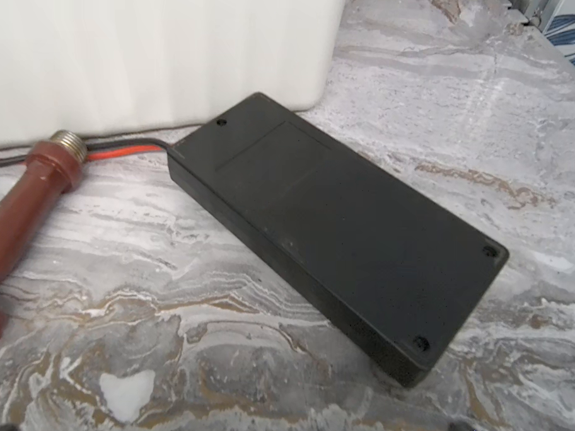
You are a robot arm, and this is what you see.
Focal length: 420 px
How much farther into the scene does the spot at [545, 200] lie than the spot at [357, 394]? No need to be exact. 3 inches
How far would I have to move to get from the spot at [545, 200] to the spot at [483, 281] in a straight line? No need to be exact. 4 inches
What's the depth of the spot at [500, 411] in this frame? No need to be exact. 7 inches
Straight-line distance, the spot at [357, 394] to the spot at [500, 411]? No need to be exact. 2 inches
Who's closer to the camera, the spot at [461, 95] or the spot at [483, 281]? The spot at [483, 281]
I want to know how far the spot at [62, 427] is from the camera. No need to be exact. 6 inches
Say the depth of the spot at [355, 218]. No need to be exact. 8 inches
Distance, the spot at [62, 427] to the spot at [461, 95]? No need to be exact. 12 inches
